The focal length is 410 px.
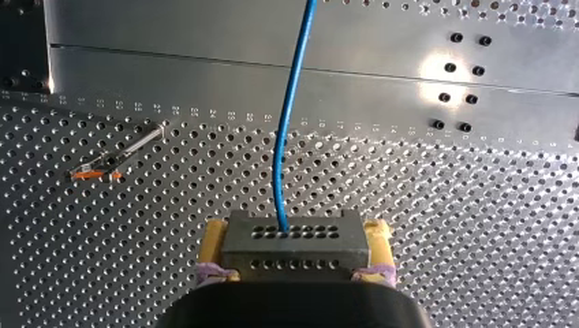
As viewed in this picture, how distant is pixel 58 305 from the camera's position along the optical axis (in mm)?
516

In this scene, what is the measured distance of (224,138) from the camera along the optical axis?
0.45 meters

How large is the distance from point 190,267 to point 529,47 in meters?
0.45

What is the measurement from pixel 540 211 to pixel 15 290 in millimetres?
642

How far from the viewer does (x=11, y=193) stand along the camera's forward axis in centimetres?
47.0

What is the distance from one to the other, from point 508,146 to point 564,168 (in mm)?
74

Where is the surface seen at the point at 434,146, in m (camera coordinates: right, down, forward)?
(0.161, -0.032, 0.462)

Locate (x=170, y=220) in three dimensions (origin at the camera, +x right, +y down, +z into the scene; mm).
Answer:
(-142, 53, 483)

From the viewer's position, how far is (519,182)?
1.557ft

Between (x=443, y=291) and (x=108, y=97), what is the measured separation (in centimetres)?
45.5

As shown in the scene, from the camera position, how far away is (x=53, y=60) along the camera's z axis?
426 millimetres

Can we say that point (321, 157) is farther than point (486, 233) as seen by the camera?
No

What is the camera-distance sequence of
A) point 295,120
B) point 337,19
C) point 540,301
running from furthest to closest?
point 540,301 → point 295,120 → point 337,19

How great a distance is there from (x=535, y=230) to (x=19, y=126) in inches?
23.69

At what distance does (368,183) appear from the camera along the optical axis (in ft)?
1.56

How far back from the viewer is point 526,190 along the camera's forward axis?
1.568ft

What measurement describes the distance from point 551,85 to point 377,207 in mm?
225

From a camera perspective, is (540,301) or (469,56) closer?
(469,56)

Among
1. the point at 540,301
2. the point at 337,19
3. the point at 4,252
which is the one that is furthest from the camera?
the point at 540,301

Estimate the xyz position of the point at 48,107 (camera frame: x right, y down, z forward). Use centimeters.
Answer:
(-25.9, -7.3, 44.1)

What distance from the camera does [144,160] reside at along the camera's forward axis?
0.46 m

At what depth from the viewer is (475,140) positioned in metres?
0.46

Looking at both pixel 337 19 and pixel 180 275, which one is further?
pixel 180 275
